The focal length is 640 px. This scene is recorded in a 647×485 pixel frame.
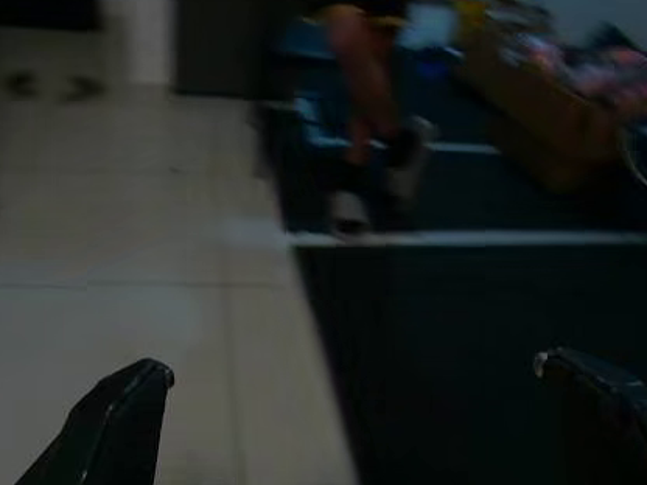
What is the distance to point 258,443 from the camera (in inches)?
39.54

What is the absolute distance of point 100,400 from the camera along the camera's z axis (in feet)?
0.300

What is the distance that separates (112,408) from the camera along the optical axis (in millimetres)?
85

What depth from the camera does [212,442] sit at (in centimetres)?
99.4

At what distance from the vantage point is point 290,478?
0.960m

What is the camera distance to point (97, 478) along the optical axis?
2.99 inches

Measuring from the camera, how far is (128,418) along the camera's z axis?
8.3 centimetres

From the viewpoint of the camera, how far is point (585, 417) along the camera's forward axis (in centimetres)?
9.4

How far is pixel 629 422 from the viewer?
0.277ft
